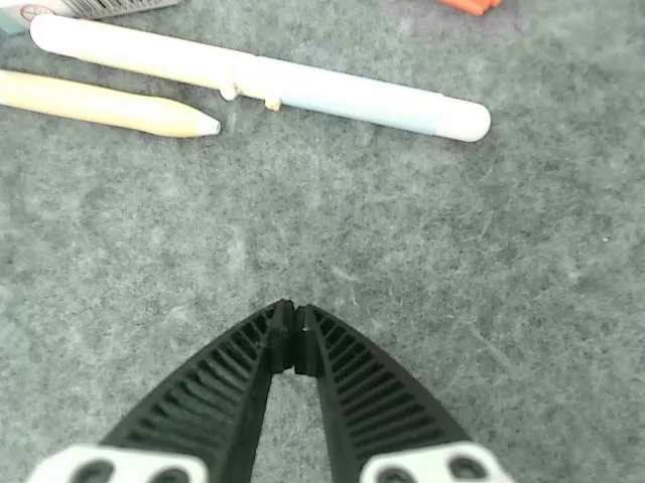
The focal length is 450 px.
1. please estimate depth for pixel (326,166)
[centimetres] Roughly is fine. Format: JSON
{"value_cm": 14}
2. distance from camera to pixel (112,252) (centimetres)? Roughly is fine. Format: JSON
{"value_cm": 14}
3. What is the depth value of pixel (364,301) (centimetres)? Roughly is fine. Format: JSON
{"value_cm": 14}
4. Is it pixel (361,343) or pixel (24,335) that's closer to the camera? Format: JSON
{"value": "pixel (361,343)"}
5. Distance of pixel (541,284) from the lens (centimetres)? Roughly is fine. Format: JSON
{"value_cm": 14}
6. what is distance between pixel (364,301) and pixel (326,166)
[centimetres] Roughly is fine. Format: JSON
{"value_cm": 4}
